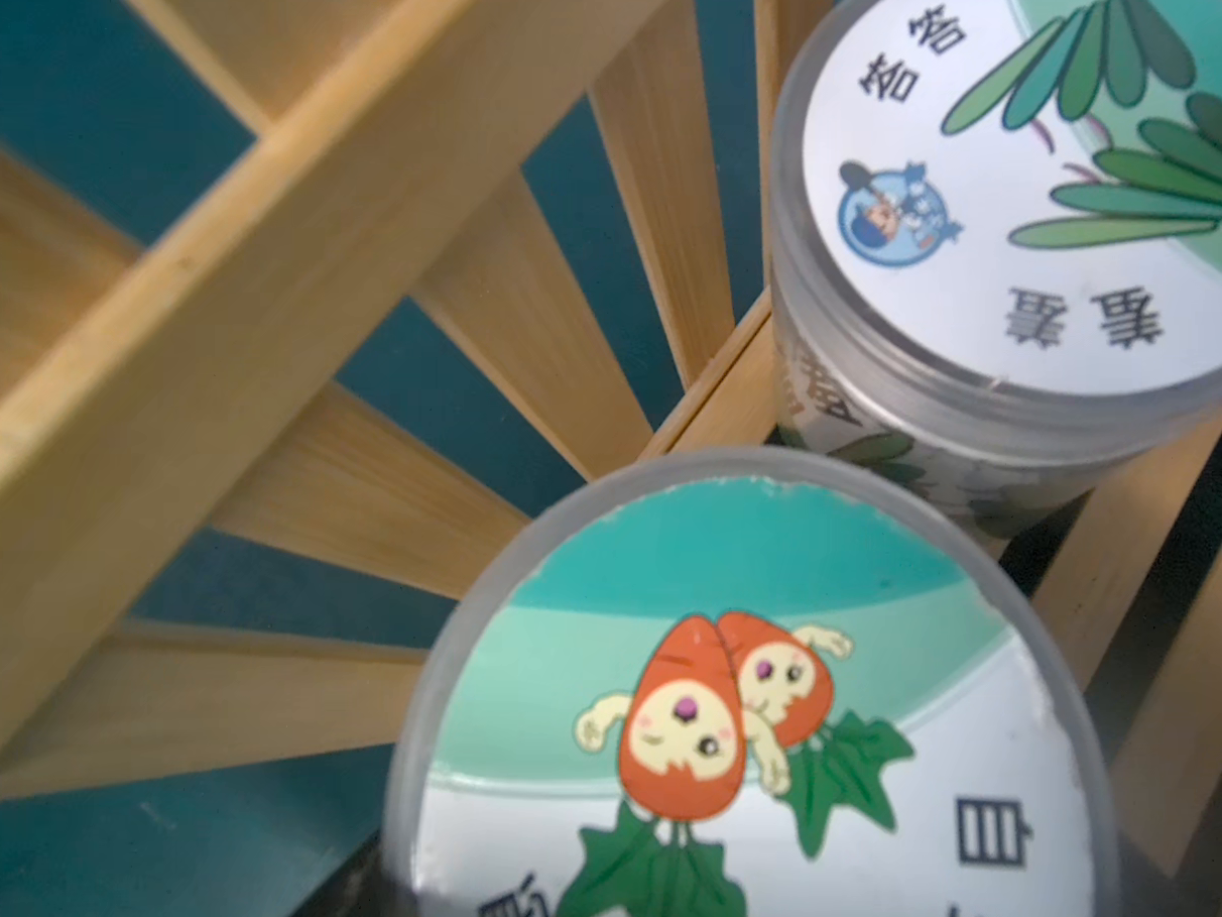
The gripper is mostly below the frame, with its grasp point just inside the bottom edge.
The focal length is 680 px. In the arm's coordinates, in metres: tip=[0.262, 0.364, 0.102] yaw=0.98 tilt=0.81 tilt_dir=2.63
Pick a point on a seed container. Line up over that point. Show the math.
Seed container: pixel (749, 798)
Where the gripper would land: (716, 861)
Gap right in the image ≈ 0.006 m
Gap up in the image ≈ 0.010 m
Image right, in the arm's axes = (cos(yaw), sin(yaw)) = (cos(0.98), sin(0.98)) = (0.557, 0.830)
Image up, in the arm's axes = (-sin(yaw), cos(yaw)) = (-0.830, 0.557)
Move = gap right × image right + gap up × image up = 0.006 × (0.557, 0.830) + 0.010 × (-0.830, 0.557) = (-0.005, 0.011) m
Goal = tip + move = (0.262, 0.364) + (-0.005, 0.011) = (0.257, 0.375) m
Distance to move = √((-0.005)² + 0.011²) = 0.012 m
Lined up before moving (within 0.02 m)? 0.012 < 0.02, so yes
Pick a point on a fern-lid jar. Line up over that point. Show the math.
Fern-lid jar: pixel (1063, 167)
Where the gripper would land: (716, 861)
Gap right in the image ≈ 0.050 m
Gap up in the image ≈ 0.087 m
Image right, in the arm's axes = (cos(yaw), sin(yaw)) = (cos(0.98), sin(0.98)) = (0.557, 0.830)
Image up, in the arm's axes = (-sin(yaw), cos(yaw)) = (-0.830, 0.557)
Move = gap right × image right + gap up × image up = 0.050 × (0.557, 0.830) + 0.087 × (-0.830, 0.557) = (-0.044, 0.090) m
Goal = tip + move = (0.262, 0.364) + (-0.044, 0.090) = (0.218, 0.454) m
Distance to move = √((-0.044)² + 0.090²) = 0.100 m
Lined up before moving (within 0.02 m)? 0.100 ≥ 0.02, so no
